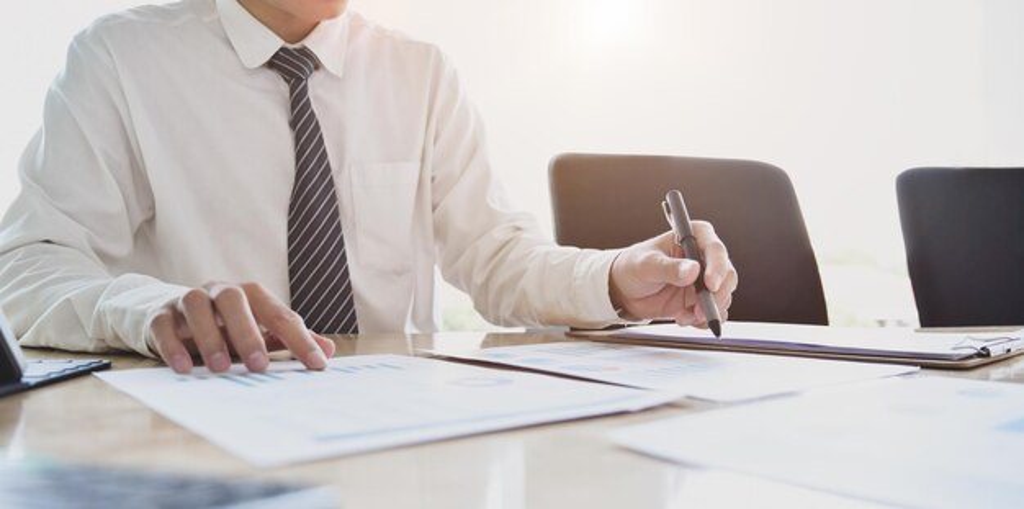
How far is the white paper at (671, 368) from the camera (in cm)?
67.3
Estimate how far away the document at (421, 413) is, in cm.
50.1
